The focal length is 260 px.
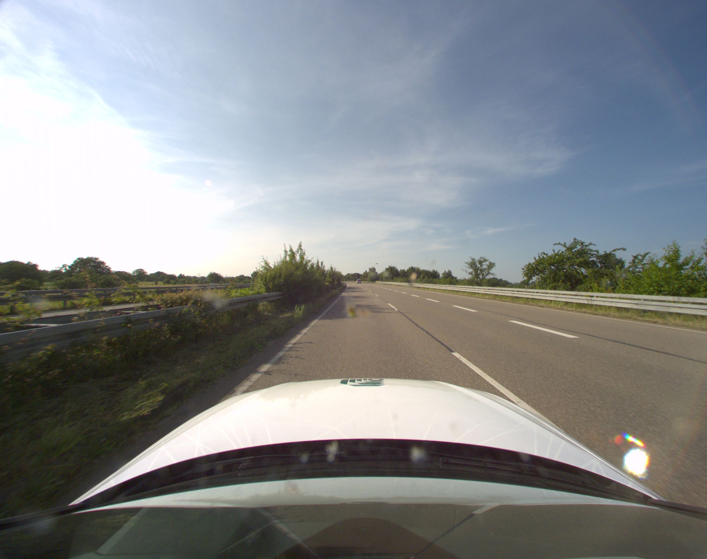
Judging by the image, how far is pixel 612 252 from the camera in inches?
1142

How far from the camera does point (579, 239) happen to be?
2902cm

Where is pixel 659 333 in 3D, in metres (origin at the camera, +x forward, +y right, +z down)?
(7.42, 8.45, 1.54)

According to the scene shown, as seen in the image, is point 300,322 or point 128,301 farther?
point 300,322

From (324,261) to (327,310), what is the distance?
1467 cm

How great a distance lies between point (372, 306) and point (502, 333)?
8.98 m

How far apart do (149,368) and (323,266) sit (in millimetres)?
22883

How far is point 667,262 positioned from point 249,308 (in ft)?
60.3

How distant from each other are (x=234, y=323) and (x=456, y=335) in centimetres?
623

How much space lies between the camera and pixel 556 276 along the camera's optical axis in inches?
1191

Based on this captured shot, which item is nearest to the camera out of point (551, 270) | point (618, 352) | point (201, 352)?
point (201, 352)

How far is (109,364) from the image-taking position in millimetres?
3687

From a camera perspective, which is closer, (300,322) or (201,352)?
(201,352)

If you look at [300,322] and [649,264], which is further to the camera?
[649,264]

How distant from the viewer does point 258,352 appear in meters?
5.78

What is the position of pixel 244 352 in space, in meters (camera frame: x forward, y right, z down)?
(5.23, -2.25, 1.46)

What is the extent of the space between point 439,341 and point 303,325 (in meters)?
4.68

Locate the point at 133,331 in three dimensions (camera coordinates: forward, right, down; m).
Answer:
(3.92, -3.33, 0.79)

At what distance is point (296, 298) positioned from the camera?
13.8 meters

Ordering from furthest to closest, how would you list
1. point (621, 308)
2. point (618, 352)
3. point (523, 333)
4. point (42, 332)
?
point (621, 308) → point (523, 333) → point (618, 352) → point (42, 332)

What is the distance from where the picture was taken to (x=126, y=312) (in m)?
4.38

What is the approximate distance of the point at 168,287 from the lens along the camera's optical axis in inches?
801

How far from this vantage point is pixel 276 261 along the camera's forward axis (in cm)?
1364
